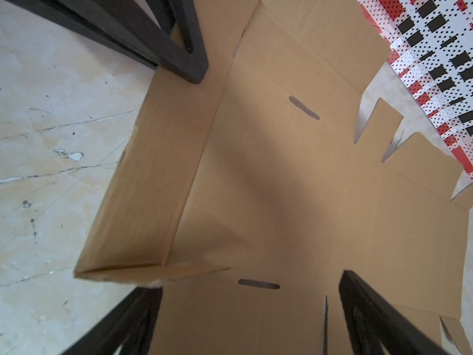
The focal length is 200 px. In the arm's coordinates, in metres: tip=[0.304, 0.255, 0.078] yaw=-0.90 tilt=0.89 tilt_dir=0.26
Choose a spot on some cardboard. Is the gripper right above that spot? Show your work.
Cardboard: at (246, 185)
Spot straight below the gripper: (214, 274)
Gap right in the image ≈ 0.020 m
Gap up in the image ≈ 0.059 m
Image right, in the arm's axes = (cos(yaw), sin(yaw)) = (cos(-0.90), sin(-0.90)) = (0.622, -0.783)
Image up, in the arm's axes = (-sin(yaw), cos(yaw)) = (0.783, 0.622)
Move = gap right · image right + gap up · image up = 0.020 · (0.622, -0.783) + 0.059 · (0.783, 0.622) = (0.059, 0.021) m
Target = tip + move = (0.304, 0.255) + (0.059, 0.021) = (0.363, 0.276) m
Length of the move = √(0.059² + 0.021²) = 0.063 m
Lined up (within 0.02 m)? 0.063 ≥ 0.02, so no
